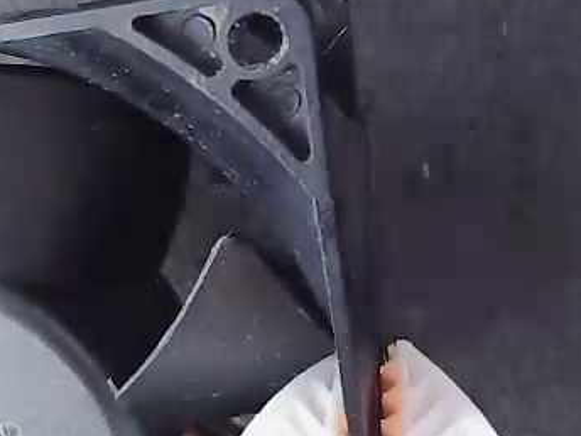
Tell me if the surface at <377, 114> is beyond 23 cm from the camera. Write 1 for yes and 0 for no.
0

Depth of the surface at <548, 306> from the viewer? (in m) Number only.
0.166

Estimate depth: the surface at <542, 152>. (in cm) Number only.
15.9

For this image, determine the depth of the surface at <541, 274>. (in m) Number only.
0.165

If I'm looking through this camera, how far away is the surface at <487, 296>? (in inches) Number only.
6.6

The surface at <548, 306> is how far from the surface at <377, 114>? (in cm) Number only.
4.7

